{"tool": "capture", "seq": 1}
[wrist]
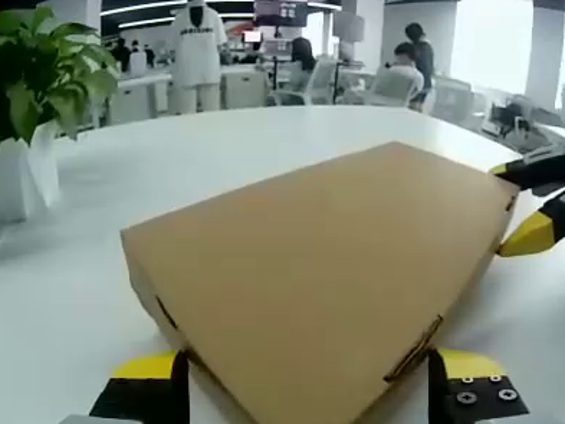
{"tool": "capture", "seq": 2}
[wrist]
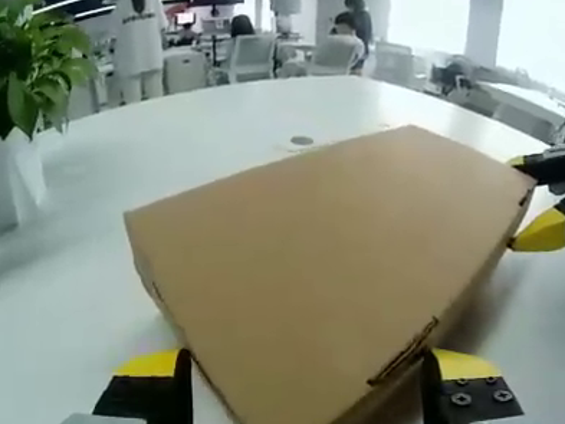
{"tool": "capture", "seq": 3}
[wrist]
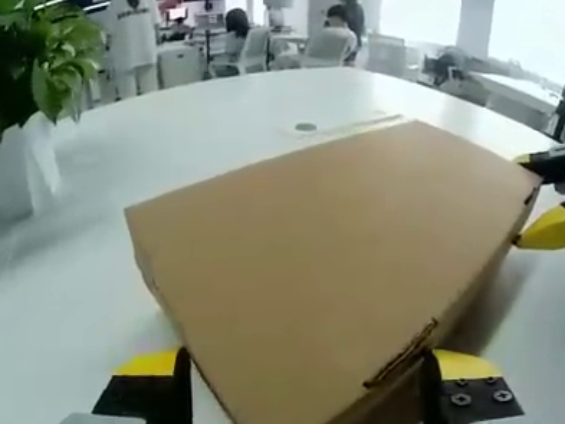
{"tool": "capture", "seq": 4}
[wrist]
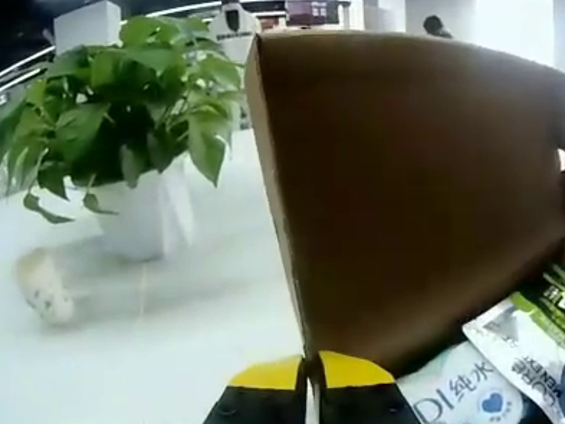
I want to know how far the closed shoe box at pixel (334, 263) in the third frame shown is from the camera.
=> 12.8 cm
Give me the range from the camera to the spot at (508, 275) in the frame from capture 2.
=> 23.8 cm
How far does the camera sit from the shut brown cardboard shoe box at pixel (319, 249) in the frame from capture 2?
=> 13.7 cm
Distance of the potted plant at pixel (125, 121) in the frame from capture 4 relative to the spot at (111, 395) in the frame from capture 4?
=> 27.2 cm
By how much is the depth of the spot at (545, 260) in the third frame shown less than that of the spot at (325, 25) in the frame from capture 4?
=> 271.4 cm
